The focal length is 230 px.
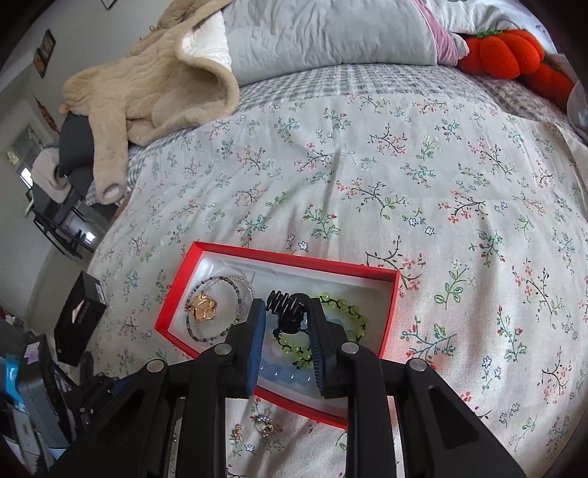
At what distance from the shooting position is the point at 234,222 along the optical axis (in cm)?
27.7

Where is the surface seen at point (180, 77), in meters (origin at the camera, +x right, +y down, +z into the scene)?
(-0.385, -0.612, 0.571)

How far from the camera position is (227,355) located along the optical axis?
7.3 centimetres

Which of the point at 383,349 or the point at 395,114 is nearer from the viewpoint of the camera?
the point at 383,349

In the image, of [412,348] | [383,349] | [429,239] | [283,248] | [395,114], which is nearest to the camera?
[383,349]

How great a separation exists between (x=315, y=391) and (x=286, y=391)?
0.018 meters

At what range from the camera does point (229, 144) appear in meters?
0.387

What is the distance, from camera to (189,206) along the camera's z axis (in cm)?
34.5

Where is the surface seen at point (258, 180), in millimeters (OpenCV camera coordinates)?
(-44, -103, 333)

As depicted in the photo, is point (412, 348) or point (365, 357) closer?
point (365, 357)

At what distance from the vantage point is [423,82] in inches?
11.16

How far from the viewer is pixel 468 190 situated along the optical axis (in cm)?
19.0

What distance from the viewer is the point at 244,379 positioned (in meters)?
0.066

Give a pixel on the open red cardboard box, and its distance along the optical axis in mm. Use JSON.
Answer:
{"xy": [386, 323], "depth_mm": 110}

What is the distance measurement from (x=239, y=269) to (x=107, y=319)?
0.924 feet

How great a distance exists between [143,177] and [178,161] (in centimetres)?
17.7

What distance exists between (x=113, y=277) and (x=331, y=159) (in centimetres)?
42.3

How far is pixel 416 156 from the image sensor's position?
25.1 cm
